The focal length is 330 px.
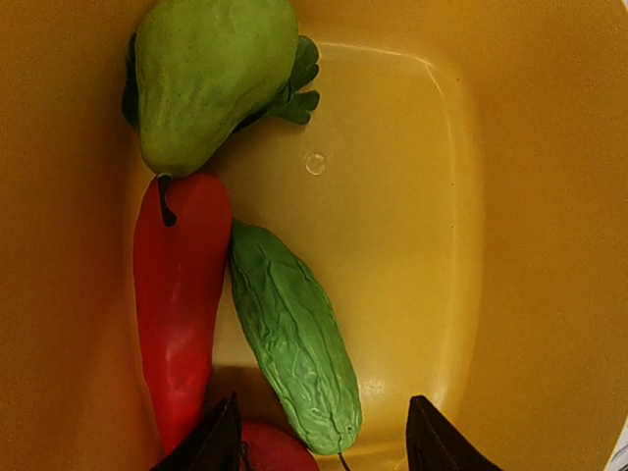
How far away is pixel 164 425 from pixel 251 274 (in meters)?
0.092

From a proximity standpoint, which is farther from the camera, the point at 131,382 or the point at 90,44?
the point at 131,382

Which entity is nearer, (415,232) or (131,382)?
(131,382)

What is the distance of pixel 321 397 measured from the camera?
13.2cm

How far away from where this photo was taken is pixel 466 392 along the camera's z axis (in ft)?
0.577

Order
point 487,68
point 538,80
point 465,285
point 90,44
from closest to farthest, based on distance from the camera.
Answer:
point 90,44 < point 538,80 < point 487,68 < point 465,285

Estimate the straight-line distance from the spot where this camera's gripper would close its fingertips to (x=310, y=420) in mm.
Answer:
52

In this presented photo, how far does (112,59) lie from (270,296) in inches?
4.71

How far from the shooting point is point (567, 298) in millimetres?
115

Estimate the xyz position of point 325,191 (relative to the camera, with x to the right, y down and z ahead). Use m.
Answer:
(0.003, -0.025, 0.166)

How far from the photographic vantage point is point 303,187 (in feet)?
0.540

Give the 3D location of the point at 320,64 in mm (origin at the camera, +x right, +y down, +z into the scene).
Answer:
(0, -95, 160)

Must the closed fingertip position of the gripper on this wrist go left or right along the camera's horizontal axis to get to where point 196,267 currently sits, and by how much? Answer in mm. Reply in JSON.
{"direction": "left", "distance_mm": 49}

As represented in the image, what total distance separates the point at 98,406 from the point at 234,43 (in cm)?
14.6

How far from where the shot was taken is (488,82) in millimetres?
151

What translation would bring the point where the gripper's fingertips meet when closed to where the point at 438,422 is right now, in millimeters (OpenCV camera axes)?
(30, -6, -19)

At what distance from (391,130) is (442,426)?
144 mm

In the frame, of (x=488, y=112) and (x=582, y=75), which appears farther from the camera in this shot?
(x=488, y=112)

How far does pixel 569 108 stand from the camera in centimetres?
10.6

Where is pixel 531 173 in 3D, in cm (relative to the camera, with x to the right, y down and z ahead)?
(10.1, -3.3, 13.5)

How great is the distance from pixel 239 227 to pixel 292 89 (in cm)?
7.2

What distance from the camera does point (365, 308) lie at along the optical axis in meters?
0.174

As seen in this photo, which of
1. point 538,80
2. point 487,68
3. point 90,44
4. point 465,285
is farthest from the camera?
point 465,285

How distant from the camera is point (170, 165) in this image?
104 mm

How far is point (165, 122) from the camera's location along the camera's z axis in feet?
0.325

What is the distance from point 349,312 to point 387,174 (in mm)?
76

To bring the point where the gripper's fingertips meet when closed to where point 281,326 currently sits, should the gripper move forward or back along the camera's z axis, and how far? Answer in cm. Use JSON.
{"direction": "forward", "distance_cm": 3.6}
